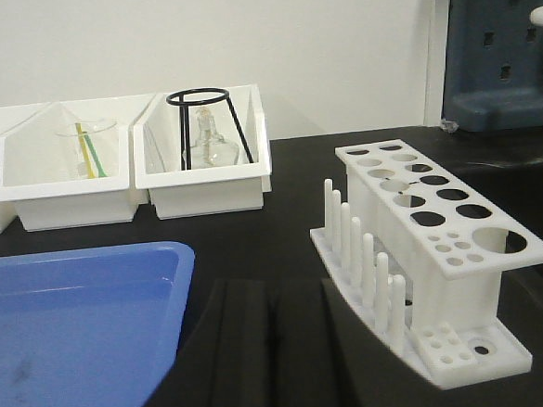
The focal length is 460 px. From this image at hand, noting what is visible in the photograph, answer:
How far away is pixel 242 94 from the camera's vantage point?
0.706 meters

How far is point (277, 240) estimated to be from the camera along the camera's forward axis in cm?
49.6

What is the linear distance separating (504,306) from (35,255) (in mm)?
421

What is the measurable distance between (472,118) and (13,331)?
0.653 m

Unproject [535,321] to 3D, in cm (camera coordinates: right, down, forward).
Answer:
(20.2, 9.0, 35.6)

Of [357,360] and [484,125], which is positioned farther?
[484,125]

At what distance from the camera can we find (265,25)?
0.730m

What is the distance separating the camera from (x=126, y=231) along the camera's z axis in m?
0.543

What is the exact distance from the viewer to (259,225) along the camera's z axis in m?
0.530

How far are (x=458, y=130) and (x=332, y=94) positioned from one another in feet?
0.710

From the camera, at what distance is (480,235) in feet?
0.997

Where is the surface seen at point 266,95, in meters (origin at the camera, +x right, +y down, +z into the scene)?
(-0.008, -0.186, 0.779)

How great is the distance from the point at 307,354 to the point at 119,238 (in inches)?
18.90

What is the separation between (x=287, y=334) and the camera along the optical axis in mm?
90

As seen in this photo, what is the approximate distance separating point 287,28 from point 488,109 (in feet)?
1.108

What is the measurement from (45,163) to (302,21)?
44.1 centimetres

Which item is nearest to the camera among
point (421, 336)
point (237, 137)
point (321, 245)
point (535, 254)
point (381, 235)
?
point (535, 254)

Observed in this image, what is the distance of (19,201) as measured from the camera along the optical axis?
1.727 feet

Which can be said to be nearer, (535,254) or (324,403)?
(324,403)

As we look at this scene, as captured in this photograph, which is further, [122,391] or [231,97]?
[231,97]

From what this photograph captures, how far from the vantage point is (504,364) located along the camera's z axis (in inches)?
12.39

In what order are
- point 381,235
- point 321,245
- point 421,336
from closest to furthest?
point 421,336 → point 381,235 → point 321,245

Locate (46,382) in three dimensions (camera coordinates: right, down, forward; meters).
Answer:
(-0.164, 0.131, 0.343)
